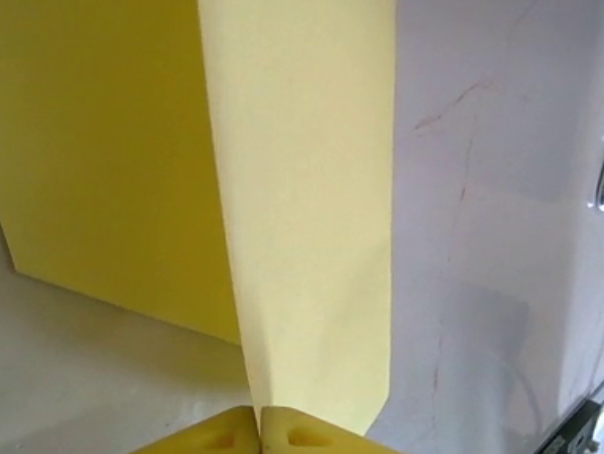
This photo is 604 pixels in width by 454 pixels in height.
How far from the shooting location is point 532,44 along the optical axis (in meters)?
0.21

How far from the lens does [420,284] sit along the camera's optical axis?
20.1 centimetres

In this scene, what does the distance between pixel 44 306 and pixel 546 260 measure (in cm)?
25.5

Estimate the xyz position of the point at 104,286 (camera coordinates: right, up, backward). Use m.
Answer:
(-0.028, -0.008, -0.085)

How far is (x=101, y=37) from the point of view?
6.5cm

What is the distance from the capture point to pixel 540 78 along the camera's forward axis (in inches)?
8.93

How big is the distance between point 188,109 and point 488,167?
16.6 centimetres

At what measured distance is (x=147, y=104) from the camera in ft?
0.22

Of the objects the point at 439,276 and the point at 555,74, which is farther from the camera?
the point at 555,74

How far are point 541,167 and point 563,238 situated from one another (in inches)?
2.76

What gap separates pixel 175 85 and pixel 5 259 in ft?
0.14

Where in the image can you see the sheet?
(290, 68)

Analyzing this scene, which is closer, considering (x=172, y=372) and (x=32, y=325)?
(x=32, y=325)

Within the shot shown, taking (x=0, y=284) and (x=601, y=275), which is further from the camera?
(x=601, y=275)

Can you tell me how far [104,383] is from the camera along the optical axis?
11.2 centimetres

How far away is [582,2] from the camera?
0.777 feet

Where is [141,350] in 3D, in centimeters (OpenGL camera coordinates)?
(-3.1, -2.3, -11.6)

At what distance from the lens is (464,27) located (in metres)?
0.17
